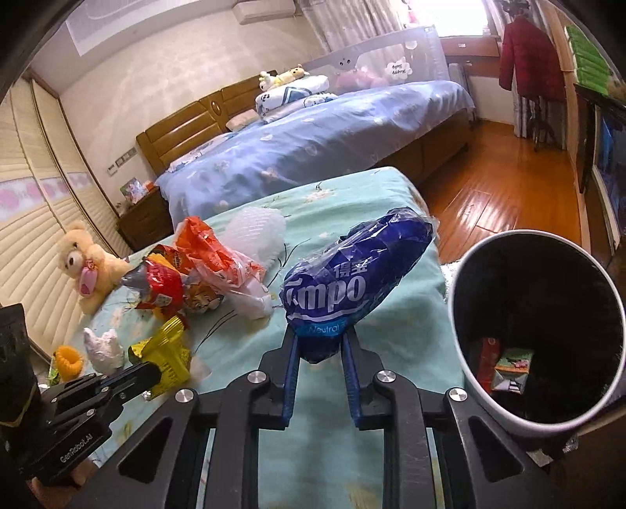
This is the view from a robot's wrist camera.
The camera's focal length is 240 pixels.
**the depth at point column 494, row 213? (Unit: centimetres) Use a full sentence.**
In this image, the depth of point column 494, row 213 is roughly 85.9 cm.

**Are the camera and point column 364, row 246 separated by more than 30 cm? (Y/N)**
N

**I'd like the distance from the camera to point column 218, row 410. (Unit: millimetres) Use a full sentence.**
The range from the camera to point column 218, row 410 is 66 mm.

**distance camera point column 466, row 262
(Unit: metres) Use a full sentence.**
Point column 466, row 262 sits 0.196 m from the camera.

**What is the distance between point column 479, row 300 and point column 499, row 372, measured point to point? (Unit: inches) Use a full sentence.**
The real-world distance between point column 479, row 300 and point column 499, row 372 is approximately 4.1 in.

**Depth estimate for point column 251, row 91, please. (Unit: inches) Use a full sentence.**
Point column 251, row 91 appears at a camera distance of 80.5 in.

